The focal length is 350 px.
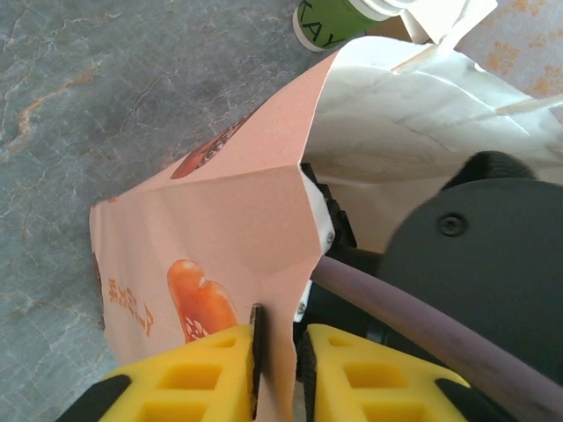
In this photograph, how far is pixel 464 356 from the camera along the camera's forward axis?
0.06 meters

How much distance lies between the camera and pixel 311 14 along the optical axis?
0.38 m

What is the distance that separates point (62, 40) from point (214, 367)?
0.33 m

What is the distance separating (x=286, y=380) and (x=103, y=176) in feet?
0.89

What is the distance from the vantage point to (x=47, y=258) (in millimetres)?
274

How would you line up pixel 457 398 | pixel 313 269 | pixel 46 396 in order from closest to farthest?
pixel 457 398
pixel 313 269
pixel 46 396

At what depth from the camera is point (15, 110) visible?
26.9cm

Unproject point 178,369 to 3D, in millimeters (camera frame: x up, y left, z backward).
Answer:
(-32, 20, -70)

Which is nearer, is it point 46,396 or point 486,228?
point 486,228

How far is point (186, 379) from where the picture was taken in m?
0.07

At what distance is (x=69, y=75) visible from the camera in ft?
0.95

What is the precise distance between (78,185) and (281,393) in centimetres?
27.0

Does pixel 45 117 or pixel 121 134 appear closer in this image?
pixel 45 117

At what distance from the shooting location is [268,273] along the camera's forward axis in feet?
0.32

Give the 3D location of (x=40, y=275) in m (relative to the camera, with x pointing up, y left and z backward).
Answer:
(-0.050, 0.187, -0.271)

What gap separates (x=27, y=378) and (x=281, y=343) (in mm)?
276

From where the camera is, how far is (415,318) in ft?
0.20
